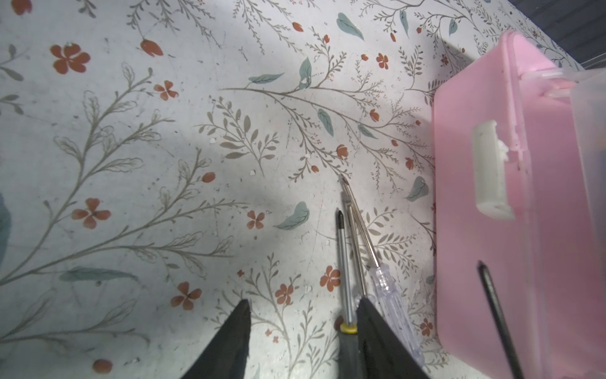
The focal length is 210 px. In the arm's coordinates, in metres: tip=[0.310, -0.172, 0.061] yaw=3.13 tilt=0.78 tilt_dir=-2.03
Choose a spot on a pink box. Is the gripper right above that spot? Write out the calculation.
Pink box: pixel (539, 251)
Spot straight below the gripper: (271, 290)
Gap right in the image ≈ 0.160 m
Gap up in the image ≈ 0.021 m
Image right, in the arm's axes = (cos(yaw), sin(yaw)) = (cos(3.13), sin(3.13)) = (-1.000, 0.012)
Image up, in the arm's axes = (-sin(yaw), cos(yaw)) = (-0.012, -1.000)
Move = gap right × image right + gap up × image up = 0.160 × (-1.000, 0.012) + 0.021 × (-0.012, -1.000) = (-0.160, -0.019) m
New position = tip + move = (0.310, -0.172) + (-0.160, -0.019) = (0.150, -0.191) m
Distance to move = √((-0.160)² + (-0.019)²) = 0.161 m
Lined up (within 0.02 m)? 0.161 ≥ 0.02, so no
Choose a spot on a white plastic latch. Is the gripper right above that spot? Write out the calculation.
White plastic latch: pixel (489, 147)
Spot straight below the gripper: (271, 290)
Gap right in the image ≈ 0.107 m
Gap up in the image ≈ 0.078 m
Image right, in the arm's axes = (cos(yaw), sin(yaw)) = (cos(3.13), sin(3.13)) = (-1.000, 0.012)
Image up, in the arm's axes = (-sin(yaw), cos(yaw)) = (-0.012, -1.000)
Move = gap right × image right + gap up × image up = 0.107 × (-1.000, 0.012) + 0.078 × (-0.012, -1.000) = (-0.108, -0.077) m
New position = tip + move = (0.310, -0.172) + (-0.108, -0.077) = (0.202, -0.249) m
Distance to move = √((-0.108)² + (-0.077)²) = 0.133 m
Lined up (within 0.02 m)? 0.133 ≥ 0.02, so no
